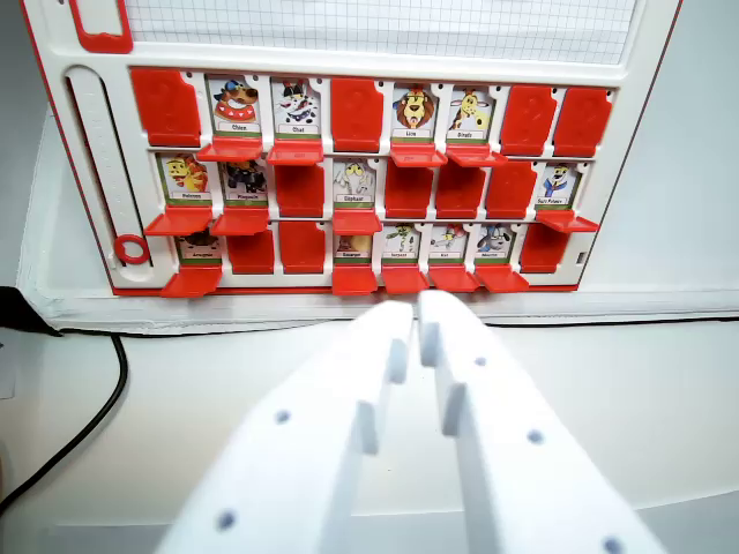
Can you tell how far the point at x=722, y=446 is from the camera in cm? 28.1
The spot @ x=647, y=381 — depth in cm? 29.2
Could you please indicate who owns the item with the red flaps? The owner of that item cannot be determined from the photograph.
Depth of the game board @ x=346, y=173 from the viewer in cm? 23.5
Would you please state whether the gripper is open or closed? The gripper appears to be almost fully closed, with only a narrow gap between its fingertips.
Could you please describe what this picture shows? The picture shows a pale gripper in front of a red and white game board with rows of red flaps, some of which are open to reveal illustrated animal cards, on a white surface with a black cable.
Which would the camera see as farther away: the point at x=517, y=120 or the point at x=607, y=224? point at x=607, y=224
